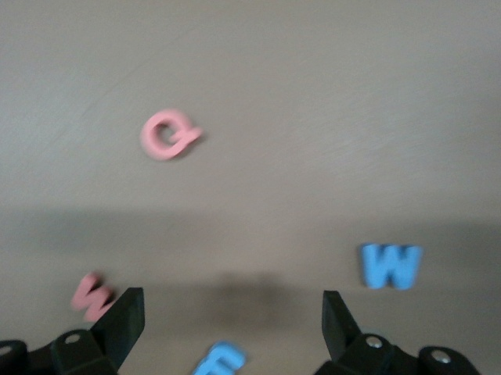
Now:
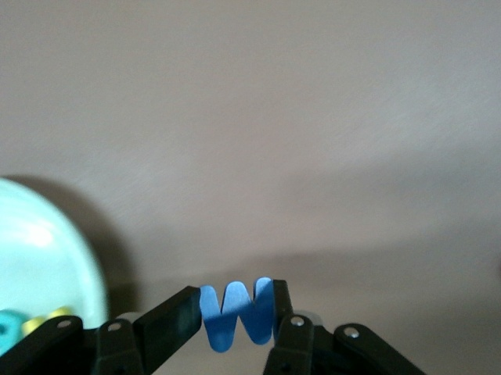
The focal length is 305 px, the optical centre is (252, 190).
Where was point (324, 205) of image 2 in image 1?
out of view
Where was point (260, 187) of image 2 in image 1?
out of view
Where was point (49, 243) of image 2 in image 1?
out of view
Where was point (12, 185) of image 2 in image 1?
out of view
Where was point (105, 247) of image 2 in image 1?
out of view
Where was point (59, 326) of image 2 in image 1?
on the gripper
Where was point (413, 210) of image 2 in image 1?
[73, 54]
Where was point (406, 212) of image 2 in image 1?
[65, 54]
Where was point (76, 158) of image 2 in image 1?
out of view
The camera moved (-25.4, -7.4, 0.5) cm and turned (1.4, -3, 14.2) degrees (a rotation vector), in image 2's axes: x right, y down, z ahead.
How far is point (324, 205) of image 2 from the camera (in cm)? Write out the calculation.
Same point in image 1: out of view, so can't triangulate
Estimated depth ≈ 22.3 cm
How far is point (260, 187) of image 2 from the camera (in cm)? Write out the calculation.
Same point in image 1: out of view, so can't triangulate
Estimated depth ≈ 22.5 cm
